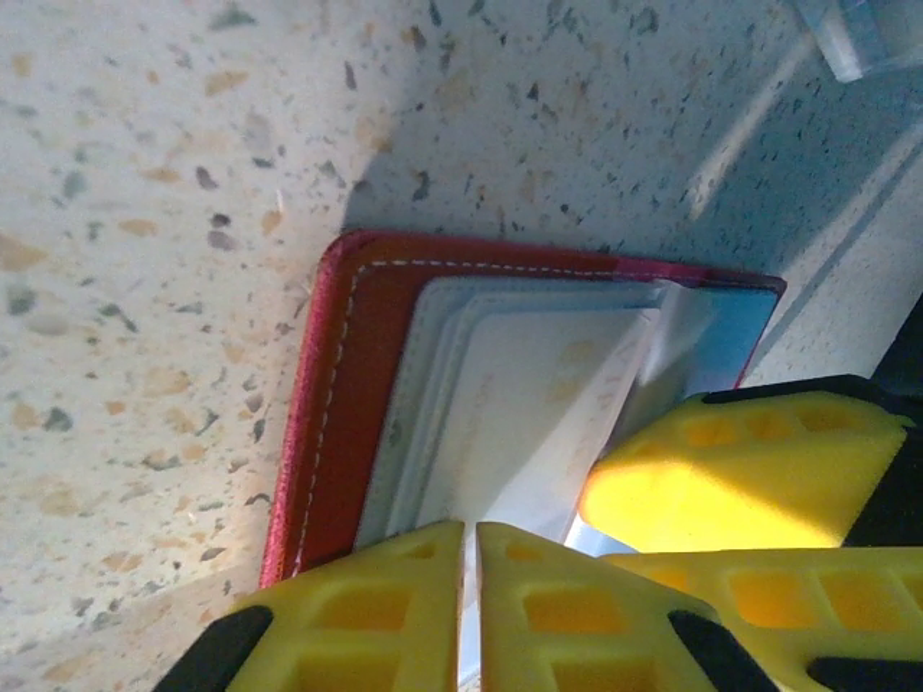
1. Looking through the wrist camera, do I go up or down to face the card holder @ 339,391 head-on?
In the picture, up.
2. Camera view: the card holder @ 339,391 left or right of the gripper?
left
3. Checking: how far is the card holder @ 339,391 from my camera right now?
Around 6.7 centimeters.
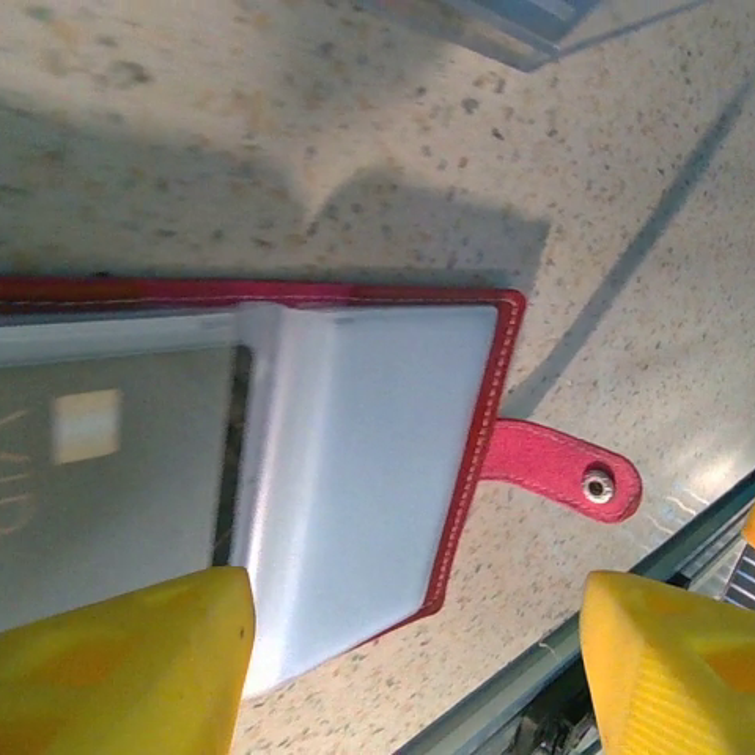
4. Looking through the wrist camera, do I go up or down to face the pale card @ 44,474 head-on?
In the picture, up.
5. Camera view: the pale card @ 44,474 left or right of the gripper?
left
6. Checking: how far is the pale card @ 44,474 from my camera right now?
Around 8.9 centimeters.
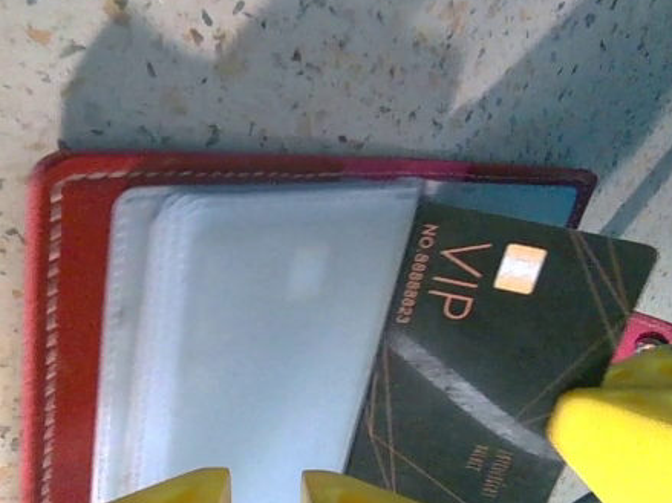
7. Looking through the wrist camera, do I go up or down to face the red book-style card holder @ 66,344 head-on?
In the picture, up.
8. Camera view: the dark VIP card @ 487,360 left or right of the gripper?
right
9. Checking: how far is the dark VIP card @ 487,360 from my camera right now?
Around 13.9 centimeters.
